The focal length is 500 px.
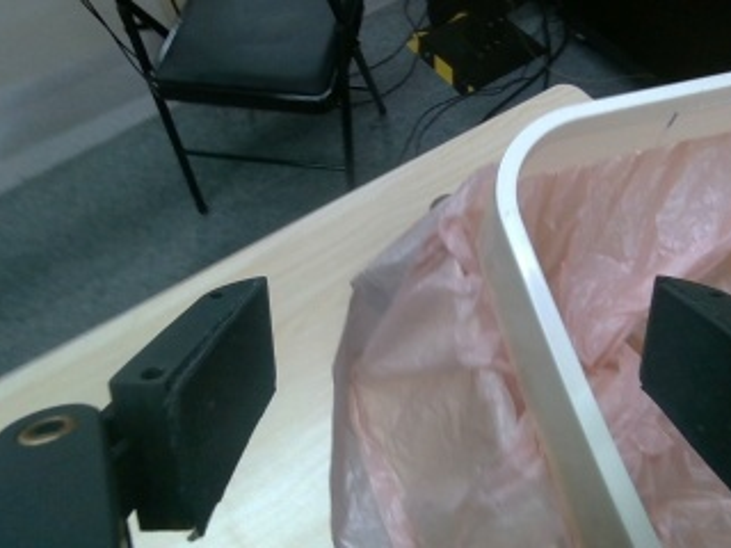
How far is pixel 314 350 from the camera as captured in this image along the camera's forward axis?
1.569 feet

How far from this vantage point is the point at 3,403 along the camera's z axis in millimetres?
484

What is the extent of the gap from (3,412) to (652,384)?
21.84 inches

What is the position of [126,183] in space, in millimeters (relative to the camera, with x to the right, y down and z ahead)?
(-671, -256, 1467)

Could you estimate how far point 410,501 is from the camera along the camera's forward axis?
19.7 cm

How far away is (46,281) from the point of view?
1.34 m

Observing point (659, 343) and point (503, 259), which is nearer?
point (659, 343)

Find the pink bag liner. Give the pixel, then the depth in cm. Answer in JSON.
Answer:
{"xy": [428, 387], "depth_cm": 17.7}

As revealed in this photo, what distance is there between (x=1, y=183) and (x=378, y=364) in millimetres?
1697

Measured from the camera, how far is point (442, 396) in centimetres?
17.1

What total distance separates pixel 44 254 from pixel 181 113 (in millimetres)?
561

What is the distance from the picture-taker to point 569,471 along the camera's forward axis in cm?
12.3

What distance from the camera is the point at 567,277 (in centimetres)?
19.2

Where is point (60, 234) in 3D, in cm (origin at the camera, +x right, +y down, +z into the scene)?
(-81.5, -10.8, 140.6)

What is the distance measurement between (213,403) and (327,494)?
14.97 inches

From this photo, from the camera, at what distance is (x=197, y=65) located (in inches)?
41.00

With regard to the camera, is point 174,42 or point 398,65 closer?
point 174,42

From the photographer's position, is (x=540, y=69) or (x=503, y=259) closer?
(x=503, y=259)
